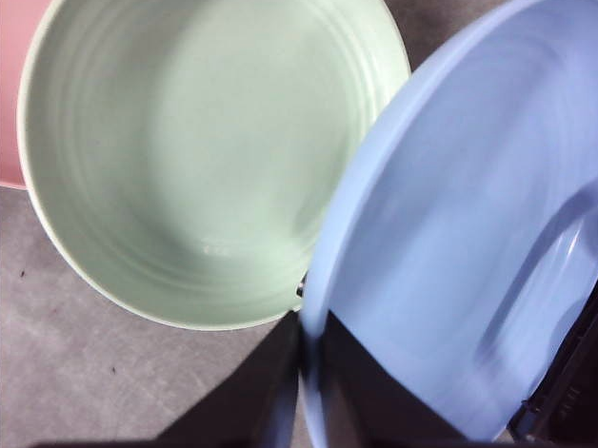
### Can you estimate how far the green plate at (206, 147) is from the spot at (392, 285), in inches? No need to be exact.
About 5 in apart.

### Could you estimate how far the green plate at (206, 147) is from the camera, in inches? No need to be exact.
9 in from the camera.

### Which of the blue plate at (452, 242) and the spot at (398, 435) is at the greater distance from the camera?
The blue plate at (452, 242), I'd say.

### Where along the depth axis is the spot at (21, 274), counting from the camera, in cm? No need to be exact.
The depth is 35 cm.

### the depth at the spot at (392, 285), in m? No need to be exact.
0.15 m from the camera.

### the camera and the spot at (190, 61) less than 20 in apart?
yes

